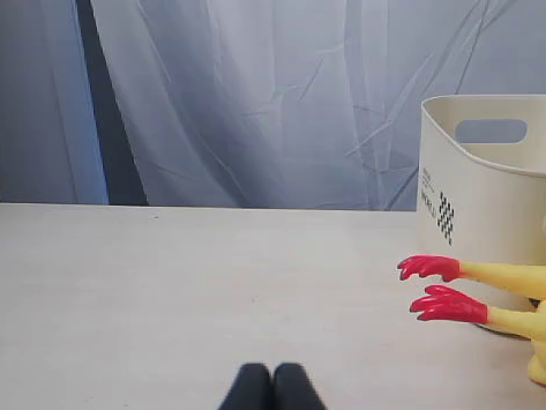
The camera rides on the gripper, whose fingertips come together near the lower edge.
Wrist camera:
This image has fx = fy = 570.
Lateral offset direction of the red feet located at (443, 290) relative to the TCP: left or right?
Right

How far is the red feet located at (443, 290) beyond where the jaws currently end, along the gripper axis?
Approx. 22.9 cm

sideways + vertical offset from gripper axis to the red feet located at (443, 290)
Right by 11.0 cm, down by 7.8 cm

